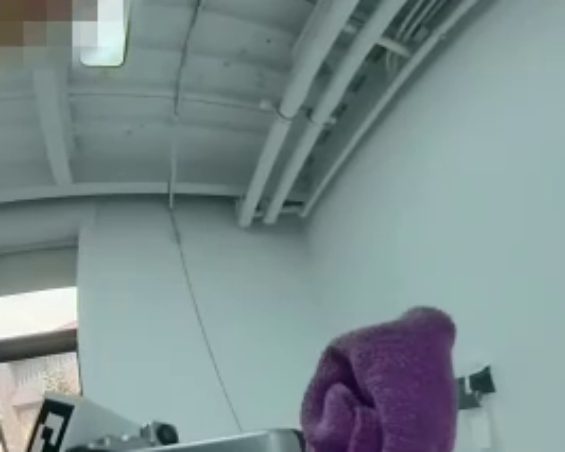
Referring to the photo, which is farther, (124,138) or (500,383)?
(124,138)

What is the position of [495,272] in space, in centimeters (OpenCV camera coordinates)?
(78.6, 13.1, 102.9)

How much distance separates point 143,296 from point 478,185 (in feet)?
6.25

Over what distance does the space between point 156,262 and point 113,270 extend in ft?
0.88

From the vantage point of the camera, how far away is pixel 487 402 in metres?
0.94

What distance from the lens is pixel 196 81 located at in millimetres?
1953

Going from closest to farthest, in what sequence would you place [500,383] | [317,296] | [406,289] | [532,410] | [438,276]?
1. [532,410]
2. [500,383]
3. [438,276]
4. [406,289]
5. [317,296]

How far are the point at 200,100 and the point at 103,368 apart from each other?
1.57 metres

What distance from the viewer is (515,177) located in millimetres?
1020

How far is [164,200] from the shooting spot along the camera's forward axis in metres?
2.44

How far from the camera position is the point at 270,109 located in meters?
1.81

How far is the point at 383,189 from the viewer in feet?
5.72

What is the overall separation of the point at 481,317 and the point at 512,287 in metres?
0.18

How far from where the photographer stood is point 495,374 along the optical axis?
93.3 centimetres

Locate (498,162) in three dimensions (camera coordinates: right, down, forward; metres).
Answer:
(0.791, -0.299, 1.100)

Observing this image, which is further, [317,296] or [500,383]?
[317,296]

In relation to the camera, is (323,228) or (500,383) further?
(323,228)

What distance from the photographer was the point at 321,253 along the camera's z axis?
2317mm

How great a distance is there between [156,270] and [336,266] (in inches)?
45.66

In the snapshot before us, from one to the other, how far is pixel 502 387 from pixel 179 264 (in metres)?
1.99

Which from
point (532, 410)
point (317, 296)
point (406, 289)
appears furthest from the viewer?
point (317, 296)

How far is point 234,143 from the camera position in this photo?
7.424ft

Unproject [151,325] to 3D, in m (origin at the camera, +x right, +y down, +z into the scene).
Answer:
(-0.796, 0.542, 1.884)
